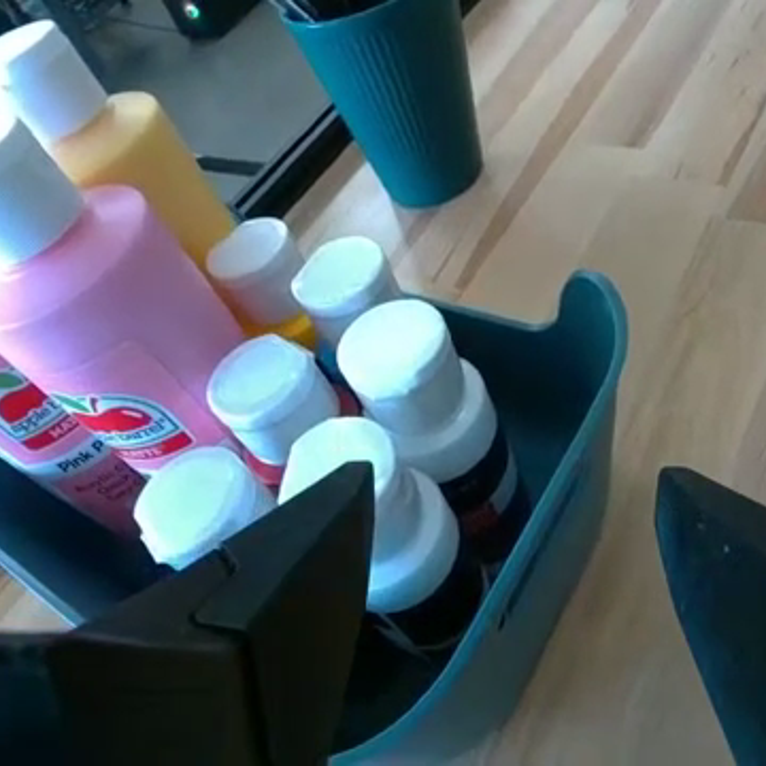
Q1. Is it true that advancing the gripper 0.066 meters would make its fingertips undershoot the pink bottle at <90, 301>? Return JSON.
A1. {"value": false}

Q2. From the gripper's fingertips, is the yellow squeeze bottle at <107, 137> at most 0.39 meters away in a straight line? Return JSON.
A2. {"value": true}

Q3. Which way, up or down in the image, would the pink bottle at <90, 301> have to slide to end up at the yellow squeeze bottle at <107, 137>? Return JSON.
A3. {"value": "up"}

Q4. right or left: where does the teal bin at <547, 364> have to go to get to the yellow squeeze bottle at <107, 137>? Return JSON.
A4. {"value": "left"}

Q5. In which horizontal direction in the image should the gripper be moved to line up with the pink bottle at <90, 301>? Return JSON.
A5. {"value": "left"}

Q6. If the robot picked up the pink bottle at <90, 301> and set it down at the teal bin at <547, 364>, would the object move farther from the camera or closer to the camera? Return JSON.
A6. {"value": "farther"}

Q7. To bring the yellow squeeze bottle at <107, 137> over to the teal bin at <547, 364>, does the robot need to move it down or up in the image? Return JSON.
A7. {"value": "down"}

